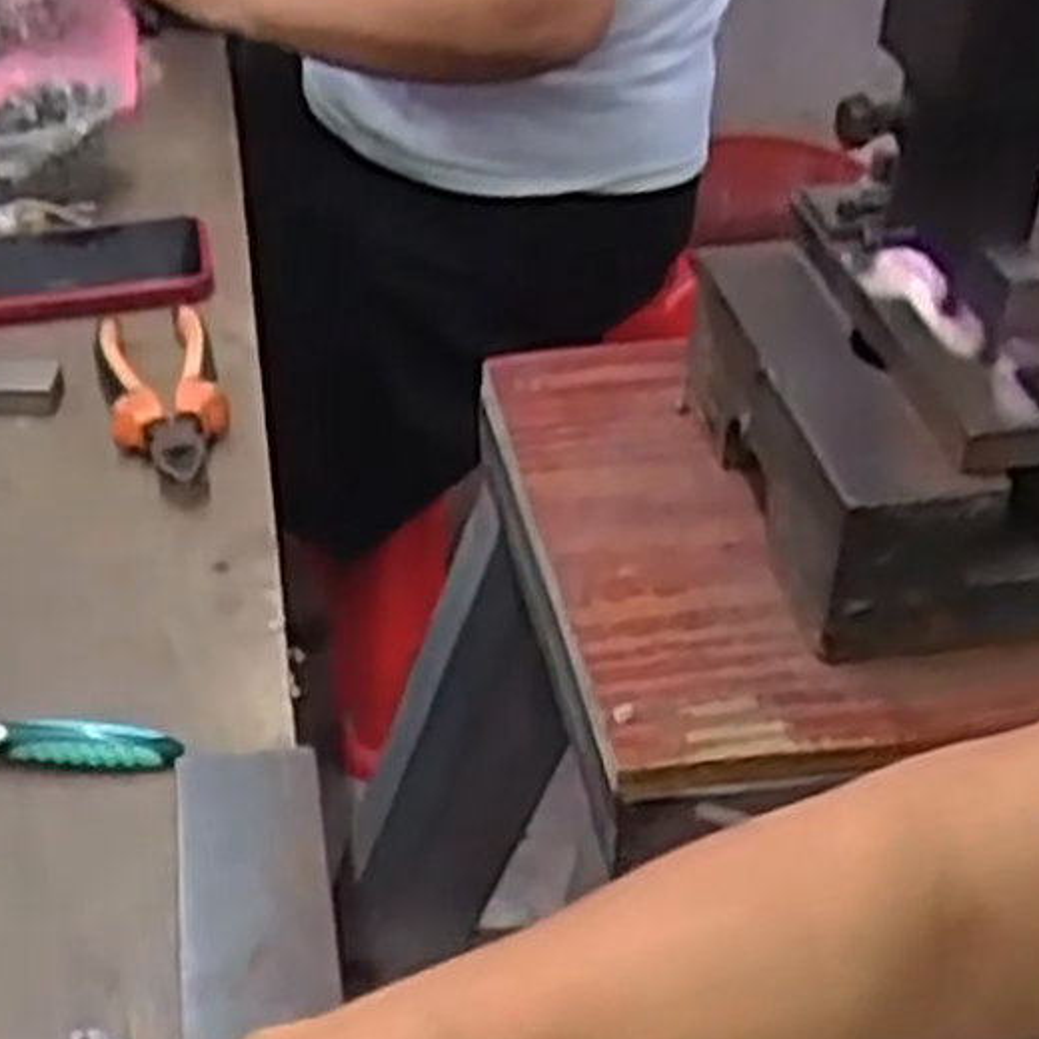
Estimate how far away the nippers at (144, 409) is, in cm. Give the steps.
Opposite edges: (174, 308), (206, 470)
Physical size ≈ 7.7 cm
Size in the image = √((206 - 174)² + (470 - 308)²) = 165 px
Focal length ≈ 1600 px
Depth = focal length · physical size / size in the image = 1600 · 7.7 / 165 = 74.7 cm
